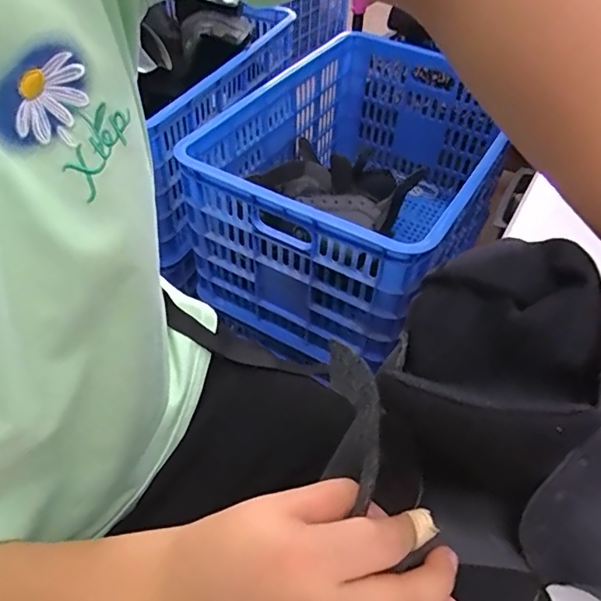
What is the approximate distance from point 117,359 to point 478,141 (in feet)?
3.08

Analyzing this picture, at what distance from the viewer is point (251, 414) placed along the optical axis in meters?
0.55

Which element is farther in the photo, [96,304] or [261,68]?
[261,68]

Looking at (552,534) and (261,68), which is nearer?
(552,534)

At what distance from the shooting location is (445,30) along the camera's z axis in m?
0.26

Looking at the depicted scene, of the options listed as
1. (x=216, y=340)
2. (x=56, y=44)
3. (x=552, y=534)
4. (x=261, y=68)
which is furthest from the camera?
(x=261, y=68)

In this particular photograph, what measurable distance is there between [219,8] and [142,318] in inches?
36.60

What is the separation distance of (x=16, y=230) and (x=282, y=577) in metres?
0.18

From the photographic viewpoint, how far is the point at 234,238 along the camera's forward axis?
79.5 cm

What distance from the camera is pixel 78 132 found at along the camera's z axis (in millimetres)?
216

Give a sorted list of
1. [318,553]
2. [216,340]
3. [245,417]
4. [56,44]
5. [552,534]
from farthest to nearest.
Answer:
1. [245,417]
2. [216,340]
3. [552,534]
4. [318,553]
5. [56,44]

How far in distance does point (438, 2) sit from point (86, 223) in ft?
0.65

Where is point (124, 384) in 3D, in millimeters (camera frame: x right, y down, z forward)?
(-108, 51, 313)

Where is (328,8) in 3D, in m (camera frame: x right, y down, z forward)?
(0.057, -0.604, 1.060)

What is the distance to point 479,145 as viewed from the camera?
103.4 centimetres

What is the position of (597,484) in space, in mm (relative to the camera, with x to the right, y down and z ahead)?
(144, 89, 248)

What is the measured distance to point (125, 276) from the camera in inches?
10.45

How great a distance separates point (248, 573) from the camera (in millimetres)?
228

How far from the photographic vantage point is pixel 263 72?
3.425 feet

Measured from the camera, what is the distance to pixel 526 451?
0.24 m

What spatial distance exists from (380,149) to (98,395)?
973mm

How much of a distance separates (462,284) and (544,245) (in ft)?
0.14

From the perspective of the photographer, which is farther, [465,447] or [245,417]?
[245,417]
